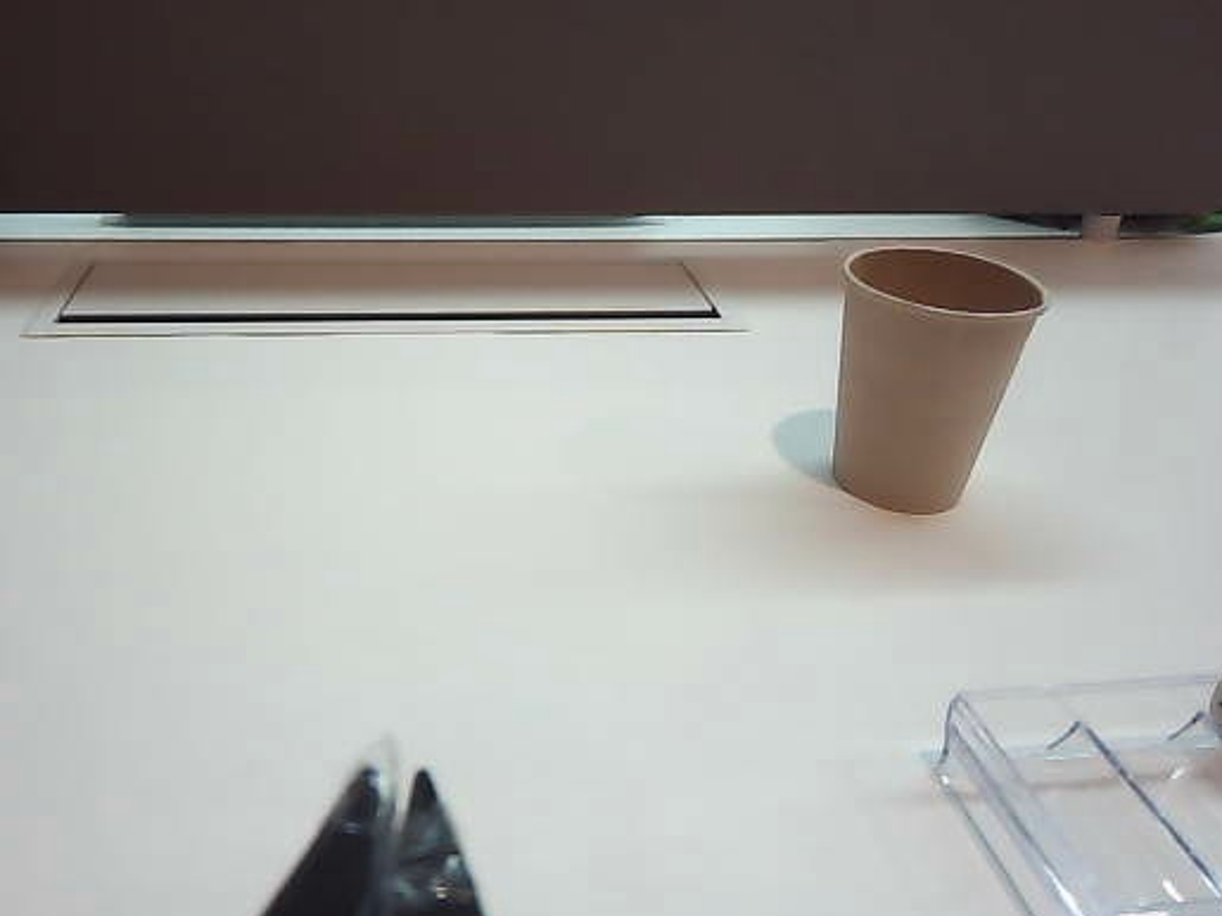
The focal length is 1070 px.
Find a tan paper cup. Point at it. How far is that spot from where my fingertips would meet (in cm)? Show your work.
Where the fingertips would meet: at (389, 814), depth ≈ 9.5 cm
Tan paper cup: at (936, 319), depth ≈ 39.9 cm
Forward = object depth - fingertip depth = 39.9 - 9.5 = 30.4 cm
Right of the fingertips ≈ 17.2 cm
Down from the fingertips ≈ -6.1 cm
Distance = sqrt(forward^2 + right^2 + down^2) = sqrt(30.4^2 + 17.2^2 + (-6.1)^2) = 35.5 cm
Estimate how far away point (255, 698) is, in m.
0.339
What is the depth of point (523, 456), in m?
0.479
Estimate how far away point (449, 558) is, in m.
0.409
